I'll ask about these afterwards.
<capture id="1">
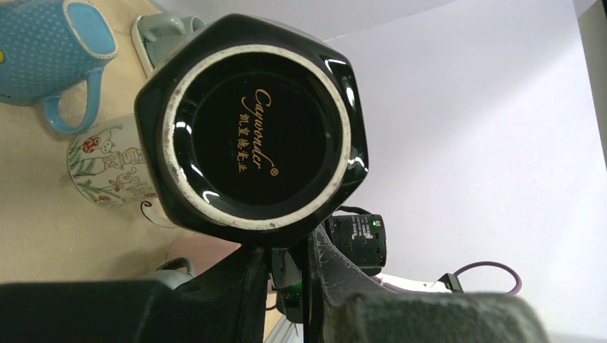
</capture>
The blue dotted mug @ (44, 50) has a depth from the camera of 25 cm.
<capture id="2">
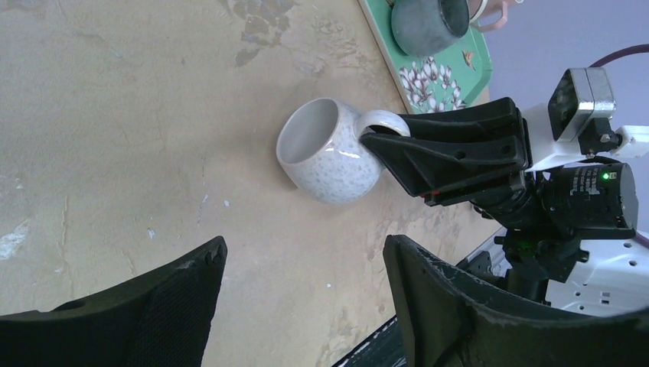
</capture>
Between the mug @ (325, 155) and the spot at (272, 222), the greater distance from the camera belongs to the spot at (272, 222).
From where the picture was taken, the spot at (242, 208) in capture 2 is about 33 cm away.
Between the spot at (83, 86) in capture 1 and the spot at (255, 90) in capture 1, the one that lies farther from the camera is the spot at (83, 86) in capture 1.
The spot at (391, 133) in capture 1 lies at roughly 85 cm from the camera.
